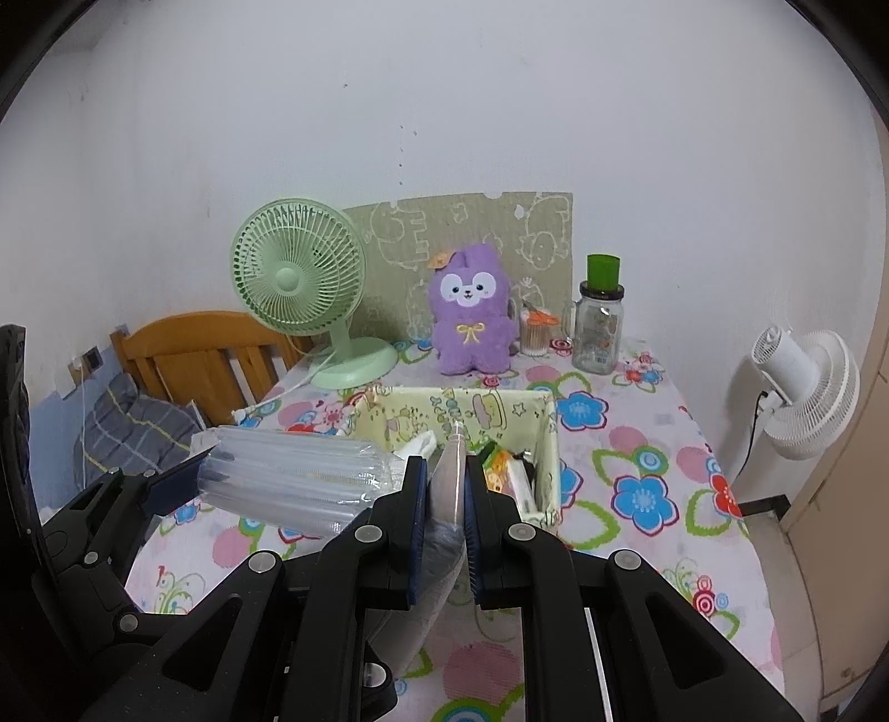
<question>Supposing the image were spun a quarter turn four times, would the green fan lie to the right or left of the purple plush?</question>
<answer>Left.</answer>
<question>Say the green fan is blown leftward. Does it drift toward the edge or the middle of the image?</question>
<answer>The edge.</answer>
